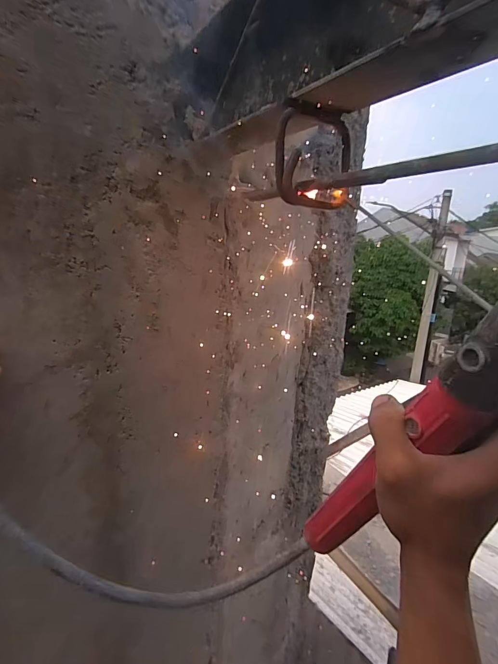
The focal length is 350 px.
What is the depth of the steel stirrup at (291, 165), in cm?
29.9
